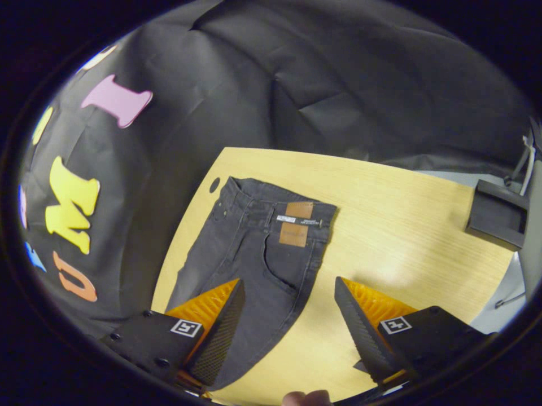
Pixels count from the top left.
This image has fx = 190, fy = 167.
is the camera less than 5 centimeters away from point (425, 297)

No.

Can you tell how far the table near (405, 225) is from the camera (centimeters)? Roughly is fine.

Estimated at 14 centimeters.

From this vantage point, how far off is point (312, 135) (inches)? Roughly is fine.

I'd say 35 inches.

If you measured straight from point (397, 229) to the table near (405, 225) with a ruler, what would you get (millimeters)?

Around 10 millimeters.

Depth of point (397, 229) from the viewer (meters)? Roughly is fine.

Approximately 0.14 meters.

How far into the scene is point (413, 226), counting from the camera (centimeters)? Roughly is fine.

I'd say 13 centimeters.

